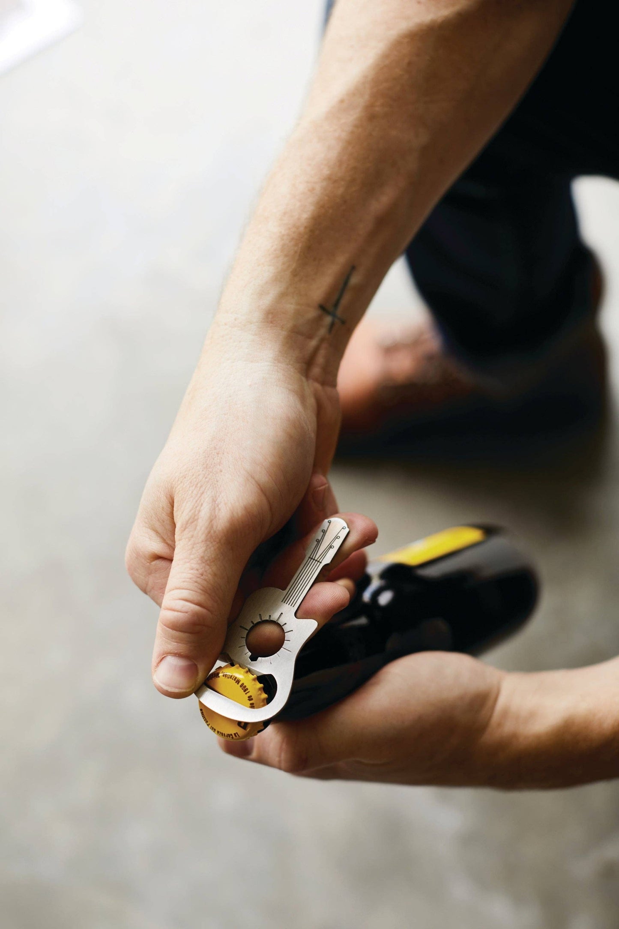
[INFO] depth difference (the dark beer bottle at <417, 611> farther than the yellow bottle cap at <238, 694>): 0.105 m
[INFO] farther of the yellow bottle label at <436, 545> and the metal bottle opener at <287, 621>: The yellow bottle label
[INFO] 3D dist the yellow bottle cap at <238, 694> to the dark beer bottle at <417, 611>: 0.134 m
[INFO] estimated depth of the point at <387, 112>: 0.531 m
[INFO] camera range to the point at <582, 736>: 0.531 m
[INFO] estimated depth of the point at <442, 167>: 0.556 m
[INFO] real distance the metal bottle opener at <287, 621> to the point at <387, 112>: 0.249 m
